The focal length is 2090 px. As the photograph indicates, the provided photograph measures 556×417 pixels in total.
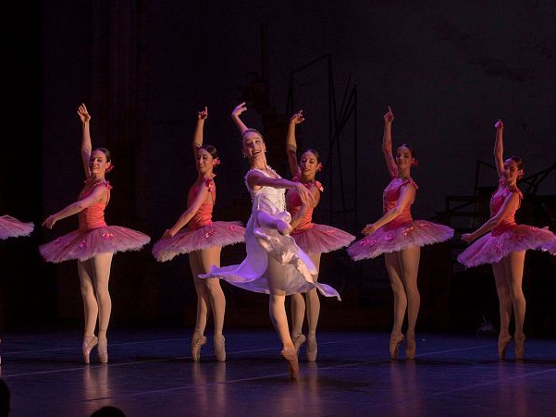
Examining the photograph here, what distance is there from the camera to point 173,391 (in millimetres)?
10470

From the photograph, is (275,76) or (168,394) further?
(275,76)

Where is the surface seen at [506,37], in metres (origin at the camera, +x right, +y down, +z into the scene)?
(2.54, -1.90, 23.18)

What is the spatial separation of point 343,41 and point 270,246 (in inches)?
527

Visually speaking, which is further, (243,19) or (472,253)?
(243,19)

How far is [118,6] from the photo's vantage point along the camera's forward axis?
2308cm

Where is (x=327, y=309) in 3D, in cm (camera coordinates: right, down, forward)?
(49, 98, 2040)

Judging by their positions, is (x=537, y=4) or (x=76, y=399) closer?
(x=76, y=399)

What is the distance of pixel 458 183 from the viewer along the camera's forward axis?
2356 cm

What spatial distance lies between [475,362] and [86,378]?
112 inches

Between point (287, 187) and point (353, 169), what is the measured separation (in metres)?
13.2

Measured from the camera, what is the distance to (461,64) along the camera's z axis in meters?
23.6

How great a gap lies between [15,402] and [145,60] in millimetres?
14114

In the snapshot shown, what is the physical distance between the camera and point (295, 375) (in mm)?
11367

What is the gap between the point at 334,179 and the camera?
2426 centimetres

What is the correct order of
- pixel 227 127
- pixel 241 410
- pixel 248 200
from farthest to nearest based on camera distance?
1. pixel 227 127
2. pixel 248 200
3. pixel 241 410

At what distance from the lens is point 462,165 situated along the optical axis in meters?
23.5

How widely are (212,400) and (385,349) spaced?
5.68 m

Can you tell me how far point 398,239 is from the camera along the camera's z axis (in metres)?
13.6

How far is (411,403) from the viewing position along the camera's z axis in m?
9.51

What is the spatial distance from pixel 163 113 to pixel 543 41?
14.7ft

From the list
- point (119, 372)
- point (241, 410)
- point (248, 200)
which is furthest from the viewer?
point (248, 200)

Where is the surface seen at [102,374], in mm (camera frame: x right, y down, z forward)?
(-1006, 953, 11964)
